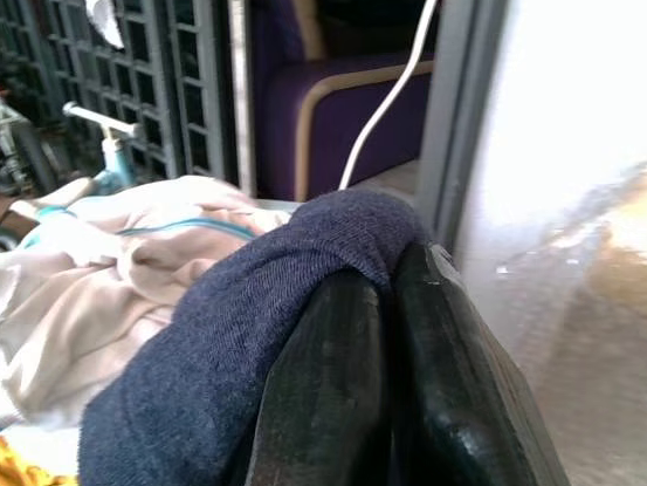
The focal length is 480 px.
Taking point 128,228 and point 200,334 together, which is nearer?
point 200,334

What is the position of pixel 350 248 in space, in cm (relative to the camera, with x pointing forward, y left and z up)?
(8.1, -0.5, -0.1)

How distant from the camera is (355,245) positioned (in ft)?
0.268

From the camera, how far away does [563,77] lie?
65.5 centimetres

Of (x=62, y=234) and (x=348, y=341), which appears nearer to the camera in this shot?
(x=348, y=341)

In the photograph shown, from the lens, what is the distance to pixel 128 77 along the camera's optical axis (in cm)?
135.0

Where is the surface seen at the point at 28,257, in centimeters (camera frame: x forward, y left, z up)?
(31.1, 19.2, -0.9)

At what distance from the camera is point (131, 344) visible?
0.954 feet

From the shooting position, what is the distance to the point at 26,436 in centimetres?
25.8

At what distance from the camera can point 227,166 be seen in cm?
125.2

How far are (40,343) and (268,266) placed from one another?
0.785 ft

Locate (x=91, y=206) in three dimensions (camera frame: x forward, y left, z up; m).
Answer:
(0.475, 0.231, 0.036)

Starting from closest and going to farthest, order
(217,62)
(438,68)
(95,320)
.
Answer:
(95,320) → (438,68) → (217,62)

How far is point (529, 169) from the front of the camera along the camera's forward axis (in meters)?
0.736

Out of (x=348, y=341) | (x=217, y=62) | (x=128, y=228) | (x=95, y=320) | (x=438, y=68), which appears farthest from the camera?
(x=217, y=62)

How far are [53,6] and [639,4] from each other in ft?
4.973

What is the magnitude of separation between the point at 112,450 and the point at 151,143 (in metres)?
1.407

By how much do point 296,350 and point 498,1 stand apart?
0.715 meters

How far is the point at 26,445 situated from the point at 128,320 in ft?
0.269

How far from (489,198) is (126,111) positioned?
1.108m

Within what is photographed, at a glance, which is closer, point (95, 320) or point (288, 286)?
point (288, 286)

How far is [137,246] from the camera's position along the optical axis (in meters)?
0.327

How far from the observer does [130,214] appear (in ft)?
1.363
